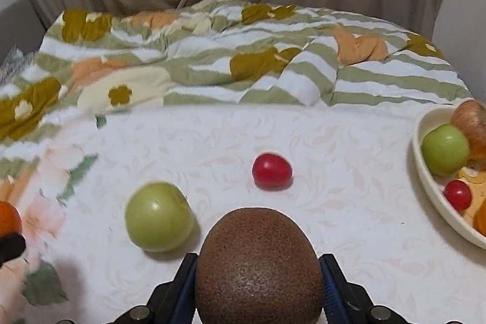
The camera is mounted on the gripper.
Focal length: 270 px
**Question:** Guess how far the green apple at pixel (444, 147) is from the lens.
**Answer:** ~21.0 centimeters

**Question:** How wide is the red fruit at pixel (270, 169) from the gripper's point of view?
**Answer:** ~3.5 centimeters

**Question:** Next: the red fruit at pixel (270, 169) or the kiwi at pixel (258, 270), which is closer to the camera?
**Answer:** the kiwi

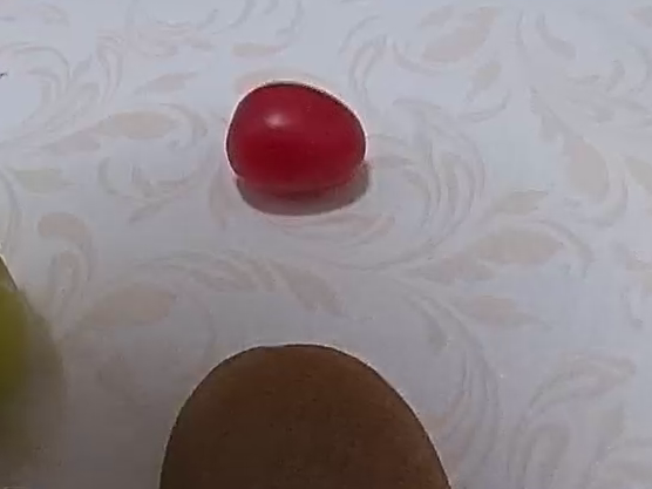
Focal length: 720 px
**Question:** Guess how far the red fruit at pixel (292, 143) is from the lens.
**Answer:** ~17.3 centimeters

